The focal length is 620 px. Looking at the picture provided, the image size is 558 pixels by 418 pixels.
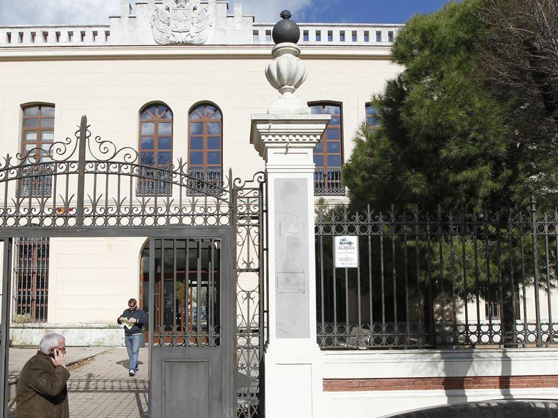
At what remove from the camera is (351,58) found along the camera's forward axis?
19.3 m

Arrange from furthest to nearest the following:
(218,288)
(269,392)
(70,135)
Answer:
1. (70,135)
2. (218,288)
3. (269,392)

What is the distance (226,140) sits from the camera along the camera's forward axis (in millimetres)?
18777

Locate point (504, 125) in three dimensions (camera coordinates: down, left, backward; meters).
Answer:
(-1.04, -2.82, -7.85)

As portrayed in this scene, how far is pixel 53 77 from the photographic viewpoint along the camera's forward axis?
62.1 feet

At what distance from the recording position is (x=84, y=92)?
1891cm

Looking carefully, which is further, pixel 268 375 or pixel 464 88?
pixel 464 88

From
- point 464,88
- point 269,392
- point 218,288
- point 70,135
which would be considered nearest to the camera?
point 269,392

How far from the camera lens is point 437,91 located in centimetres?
1063

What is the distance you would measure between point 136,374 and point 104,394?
251 cm

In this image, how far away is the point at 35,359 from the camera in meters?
5.14

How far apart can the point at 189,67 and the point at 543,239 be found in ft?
39.8

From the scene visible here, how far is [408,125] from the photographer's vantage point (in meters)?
11.0

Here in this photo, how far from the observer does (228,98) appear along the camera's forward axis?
62.7 feet

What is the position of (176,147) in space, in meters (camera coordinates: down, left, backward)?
(-1.91, 3.16, -18.82)

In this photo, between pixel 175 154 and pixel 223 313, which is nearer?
pixel 223 313

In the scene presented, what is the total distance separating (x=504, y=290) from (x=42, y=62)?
1514 centimetres

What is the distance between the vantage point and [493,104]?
901 centimetres

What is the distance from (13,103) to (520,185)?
1518 centimetres

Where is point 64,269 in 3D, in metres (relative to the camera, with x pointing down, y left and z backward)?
(1.80, 6.38, -18.02)

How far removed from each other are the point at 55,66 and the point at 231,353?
49.0 ft

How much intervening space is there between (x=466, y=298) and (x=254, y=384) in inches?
112

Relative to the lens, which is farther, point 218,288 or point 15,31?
point 15,31
